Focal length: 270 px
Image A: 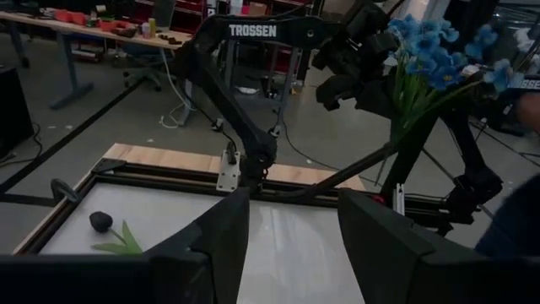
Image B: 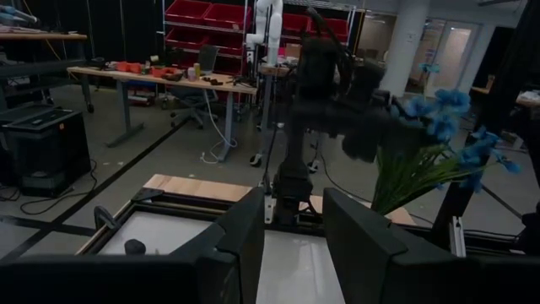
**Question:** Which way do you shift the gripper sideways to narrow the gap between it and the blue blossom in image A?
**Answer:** Right.

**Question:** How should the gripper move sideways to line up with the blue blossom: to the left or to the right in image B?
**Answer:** Right.

